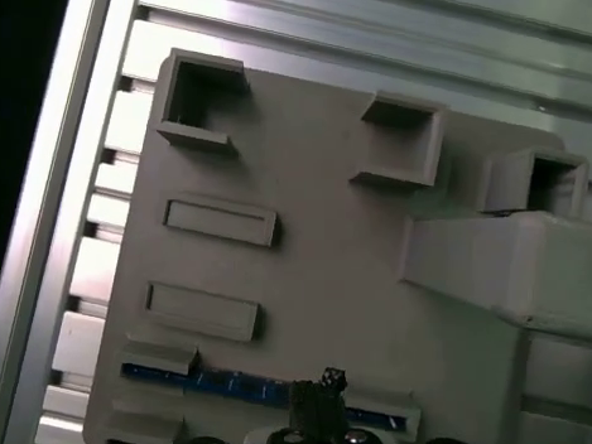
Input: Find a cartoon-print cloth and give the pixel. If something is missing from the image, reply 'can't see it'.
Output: can't see it
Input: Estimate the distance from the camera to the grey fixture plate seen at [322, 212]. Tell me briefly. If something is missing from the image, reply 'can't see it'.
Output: It's 25.7 cm away.
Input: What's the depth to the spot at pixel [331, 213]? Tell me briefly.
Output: Close to 25.7 cm.
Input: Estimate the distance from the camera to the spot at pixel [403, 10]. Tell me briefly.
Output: The spot at pixel [403, 10] sits about 26.7 cm away.
